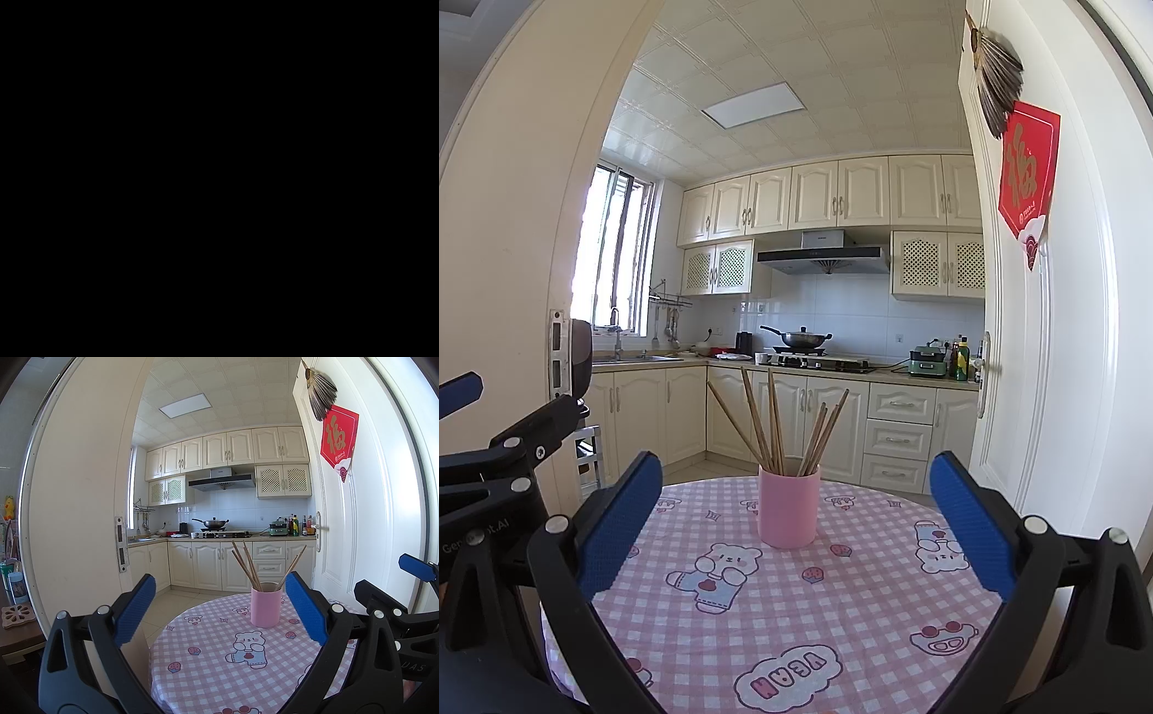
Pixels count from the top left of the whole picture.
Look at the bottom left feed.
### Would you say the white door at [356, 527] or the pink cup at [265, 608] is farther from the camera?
the white door

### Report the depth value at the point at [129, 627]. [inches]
2.7 in

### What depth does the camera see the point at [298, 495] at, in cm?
205.7 cm

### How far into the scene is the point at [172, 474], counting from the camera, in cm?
247.9 cm

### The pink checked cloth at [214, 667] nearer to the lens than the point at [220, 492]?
yes

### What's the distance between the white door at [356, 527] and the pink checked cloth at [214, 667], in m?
0.687 m

